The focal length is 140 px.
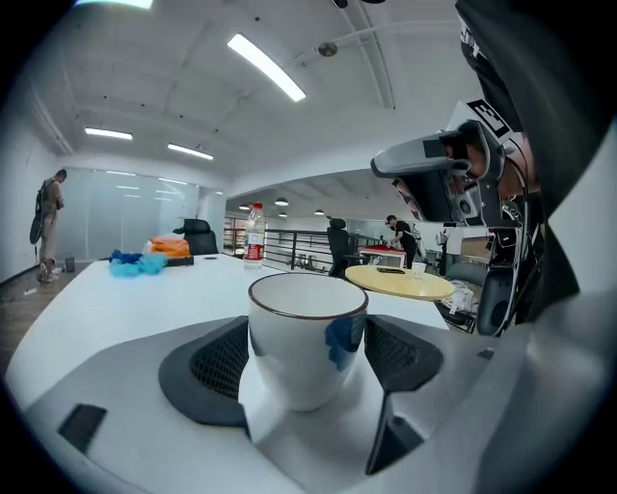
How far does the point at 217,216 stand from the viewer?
4787 millimetres

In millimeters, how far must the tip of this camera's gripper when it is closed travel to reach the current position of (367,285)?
552

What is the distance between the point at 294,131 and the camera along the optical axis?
3.068 m

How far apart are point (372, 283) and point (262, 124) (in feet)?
14.356

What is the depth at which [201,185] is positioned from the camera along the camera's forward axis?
4.023 m

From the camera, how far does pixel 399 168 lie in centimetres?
12.4

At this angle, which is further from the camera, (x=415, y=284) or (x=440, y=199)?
(x=415, y=284)

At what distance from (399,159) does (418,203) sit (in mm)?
61

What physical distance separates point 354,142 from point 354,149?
5.95 inches

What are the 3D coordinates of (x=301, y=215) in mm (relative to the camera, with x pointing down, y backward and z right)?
(-1357, -6253, -397)

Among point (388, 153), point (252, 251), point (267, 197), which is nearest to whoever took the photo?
point (388, 153)

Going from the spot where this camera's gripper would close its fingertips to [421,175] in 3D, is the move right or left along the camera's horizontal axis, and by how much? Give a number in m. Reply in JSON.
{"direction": "right", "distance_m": 0.112}

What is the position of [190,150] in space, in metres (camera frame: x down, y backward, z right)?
(-2.405, -2.633, -3.009)

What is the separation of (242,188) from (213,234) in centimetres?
332.7

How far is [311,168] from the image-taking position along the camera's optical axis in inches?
114.01

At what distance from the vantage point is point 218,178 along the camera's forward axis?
4485mm

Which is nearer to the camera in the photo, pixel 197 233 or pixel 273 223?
pixel 197 233

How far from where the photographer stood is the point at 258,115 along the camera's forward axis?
105.28 inches

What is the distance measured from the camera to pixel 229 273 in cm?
43.5

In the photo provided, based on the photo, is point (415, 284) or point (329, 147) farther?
point (329, 147)

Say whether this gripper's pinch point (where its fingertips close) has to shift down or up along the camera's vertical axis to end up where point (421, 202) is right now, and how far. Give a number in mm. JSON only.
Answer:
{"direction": "up", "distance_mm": 107}

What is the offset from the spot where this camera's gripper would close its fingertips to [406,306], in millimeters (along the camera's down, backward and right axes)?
(74, -155, 197)

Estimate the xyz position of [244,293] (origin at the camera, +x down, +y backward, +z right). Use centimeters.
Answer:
(10.9, -30.9, -15.2)

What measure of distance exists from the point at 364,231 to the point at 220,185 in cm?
664.7

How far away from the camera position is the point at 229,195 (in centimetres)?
472.6

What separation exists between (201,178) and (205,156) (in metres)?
1.348

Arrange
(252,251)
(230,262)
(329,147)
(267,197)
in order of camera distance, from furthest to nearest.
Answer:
(267,197), (329,147), (230,262), (252,251)
